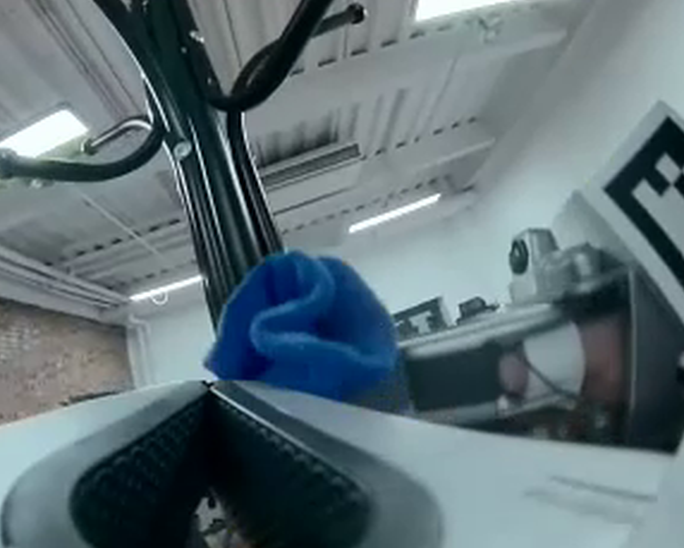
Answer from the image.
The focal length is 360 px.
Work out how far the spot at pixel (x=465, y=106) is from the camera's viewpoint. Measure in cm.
463.6
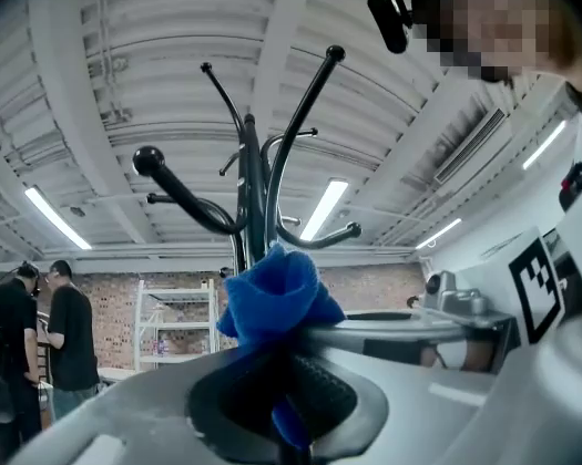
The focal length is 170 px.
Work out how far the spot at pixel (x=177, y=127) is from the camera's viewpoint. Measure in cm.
128.8
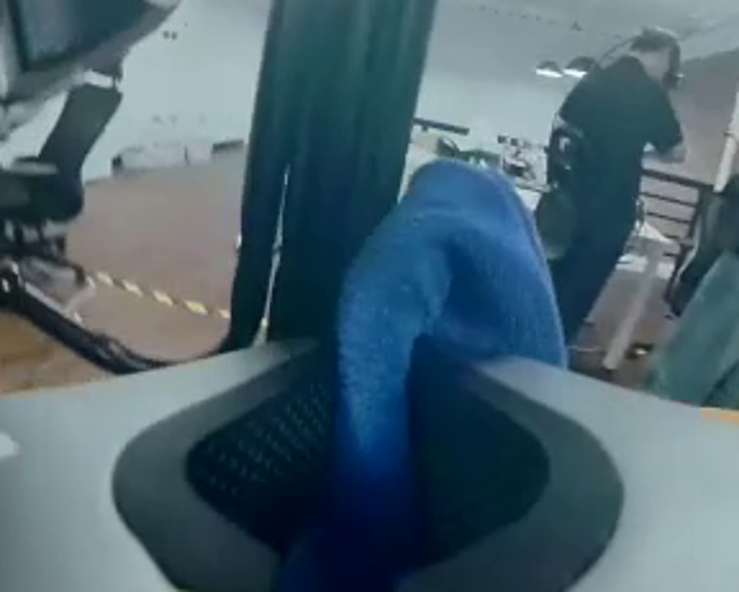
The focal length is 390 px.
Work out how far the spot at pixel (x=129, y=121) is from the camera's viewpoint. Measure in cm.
318.9
